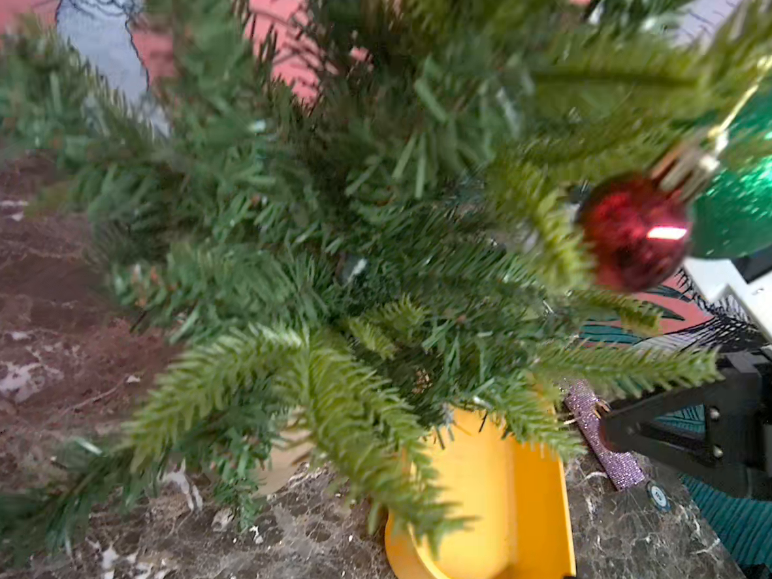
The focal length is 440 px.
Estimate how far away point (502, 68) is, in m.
0.108
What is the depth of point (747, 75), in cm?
8.7
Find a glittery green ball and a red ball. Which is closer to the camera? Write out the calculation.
Glittery green ball: at (754, 203), depth ≈ 13.6 cm
Red ball: at (637, 225), depth ≈ 10.2 cm
Depths: 10.2 < 13.6
Closer: red ball
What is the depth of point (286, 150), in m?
0.149
